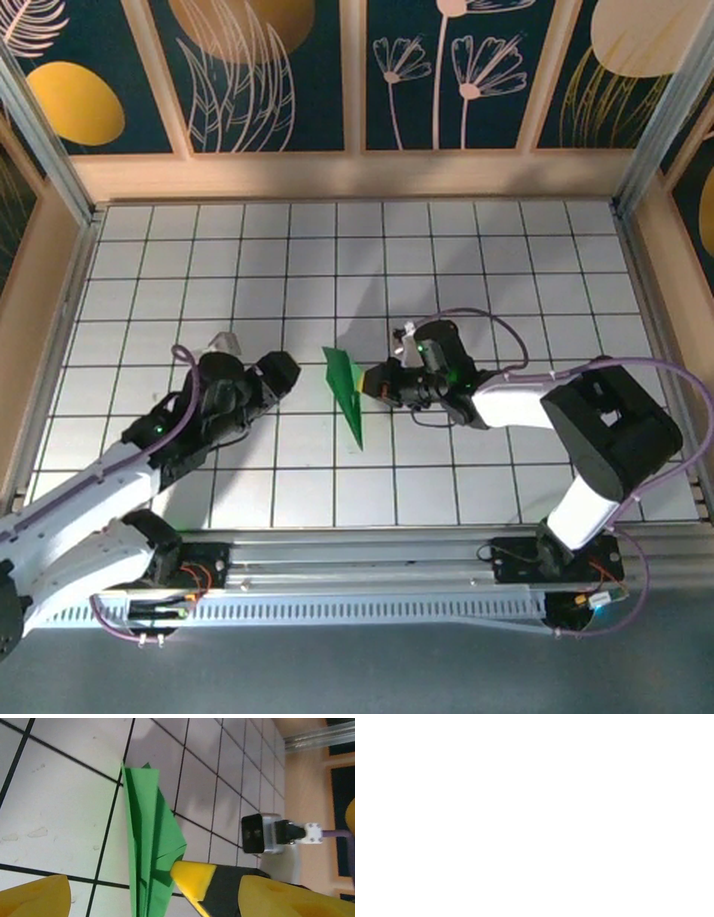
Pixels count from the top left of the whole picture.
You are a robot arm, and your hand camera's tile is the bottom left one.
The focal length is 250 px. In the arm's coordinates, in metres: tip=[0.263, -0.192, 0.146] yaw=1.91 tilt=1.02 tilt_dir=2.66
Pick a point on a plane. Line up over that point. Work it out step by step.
Plane: pixel (149, 852)
Going straight down, the gripper lands at: (9, 863)
Error right in the picture ≈ 0.095 m
Error up in the picture ≈ 0.006 m
Picture right, in the arm's axes = (cos(yaw), sin(yaw)) = (cos(1.91), sin(1.91)) = (-0.333, 0.943)
Picture up, in the arm's axes = (-sin(yaw), cos(yaw)) = (-0.943, -0.333)
Move = error right × picture right + error up × picture up = 0.095 × (-0.333, 0.943) + 0.006 × (-0.943, -0.333) = (-0.037, 0.088) m
Goal = tip + move = (0.263, -0.192) + (-0.037, 0.088) = (0.226, -0.104) m
Distance to move = √((-0.037)² + 0.088²) = 0.095 m
Lined up already (within 0.02 m)? 0.095 ≥ 0.02, so no
